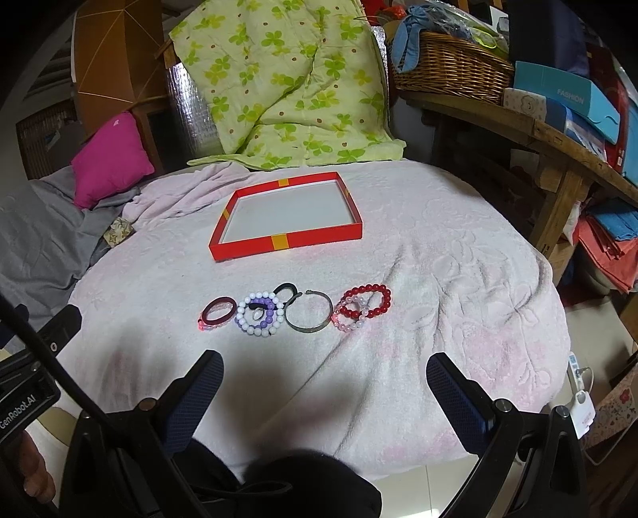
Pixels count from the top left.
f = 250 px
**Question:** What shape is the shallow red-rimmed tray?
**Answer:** It is rectangular.

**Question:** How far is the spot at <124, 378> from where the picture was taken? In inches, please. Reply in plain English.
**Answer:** The depth is 10.3 in.

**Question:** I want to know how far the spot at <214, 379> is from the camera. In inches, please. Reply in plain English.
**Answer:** It's roughly 3.7 in from the lens.

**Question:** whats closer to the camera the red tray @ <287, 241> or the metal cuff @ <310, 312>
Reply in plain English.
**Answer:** The metal cuff, I think.

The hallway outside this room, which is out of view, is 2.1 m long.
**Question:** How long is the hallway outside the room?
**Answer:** The hallway is 2.1 m long.

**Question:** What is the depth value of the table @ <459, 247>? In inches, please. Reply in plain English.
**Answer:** It's roughly 15.0 in from the lens.

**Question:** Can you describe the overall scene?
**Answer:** Several bracelets lie in a loose row on a pale, fuzzy cover, with a shallow red-edged box behind them. Around them are a green patterned cloth, a pink cushion, and a wooden surface holding a wicker basket and boxes. Two dark gripper jaws reach in from the bottom of the view.

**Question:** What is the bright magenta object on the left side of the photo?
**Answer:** It is a cushion.

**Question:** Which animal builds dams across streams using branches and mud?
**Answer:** Beavers build dams across streams.

